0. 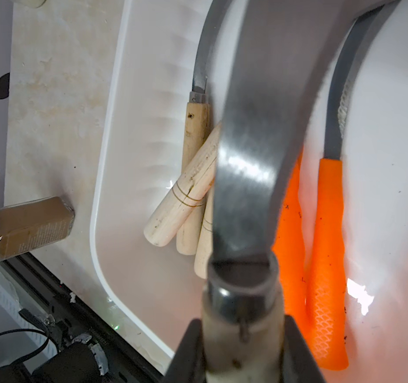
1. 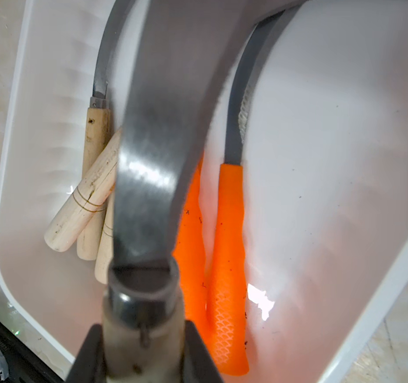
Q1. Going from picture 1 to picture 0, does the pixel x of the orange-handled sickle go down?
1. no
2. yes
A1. 1

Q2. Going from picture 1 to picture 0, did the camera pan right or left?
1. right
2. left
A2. 2

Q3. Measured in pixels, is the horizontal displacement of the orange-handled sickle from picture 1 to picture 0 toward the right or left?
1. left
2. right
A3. 2

